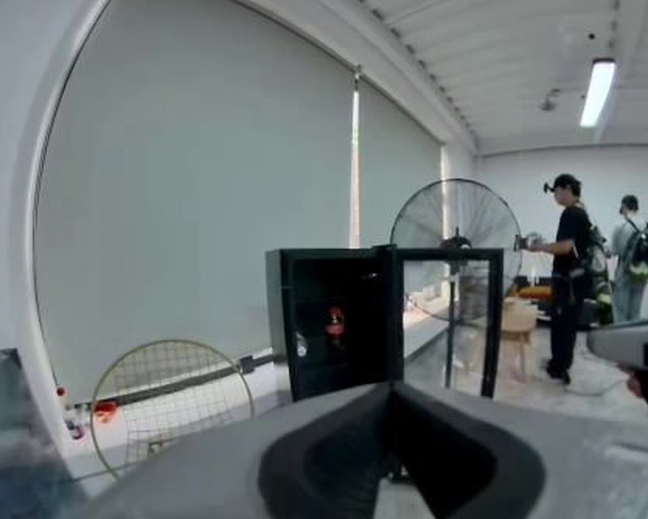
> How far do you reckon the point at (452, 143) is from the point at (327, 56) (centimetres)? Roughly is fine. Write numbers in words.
Two hundred twenty-three centimetres.
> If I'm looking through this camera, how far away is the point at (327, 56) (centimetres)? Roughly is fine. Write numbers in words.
One hundred fifty-three centimetres.
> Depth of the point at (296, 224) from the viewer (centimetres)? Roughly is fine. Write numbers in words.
One hundred forty-six centimetres.
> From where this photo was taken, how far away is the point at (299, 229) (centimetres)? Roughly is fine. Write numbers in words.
One hundred forty-eight centimetres.
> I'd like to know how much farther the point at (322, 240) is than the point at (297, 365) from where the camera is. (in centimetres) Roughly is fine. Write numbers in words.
Eighty-eight centimetres.
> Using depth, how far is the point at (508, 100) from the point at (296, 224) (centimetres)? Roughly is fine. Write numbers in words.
Two hundred eighty-seven centimetres.
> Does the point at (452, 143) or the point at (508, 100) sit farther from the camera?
The point at (452, 143).
